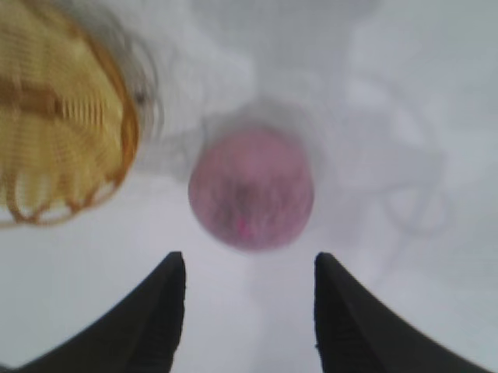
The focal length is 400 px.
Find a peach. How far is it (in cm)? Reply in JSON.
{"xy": [250, 189], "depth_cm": 18.7}
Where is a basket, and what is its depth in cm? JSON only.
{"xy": [58, 117], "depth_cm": 20.6}
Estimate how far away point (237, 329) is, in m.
0.29
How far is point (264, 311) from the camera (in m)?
0.28
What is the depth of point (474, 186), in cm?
21.5
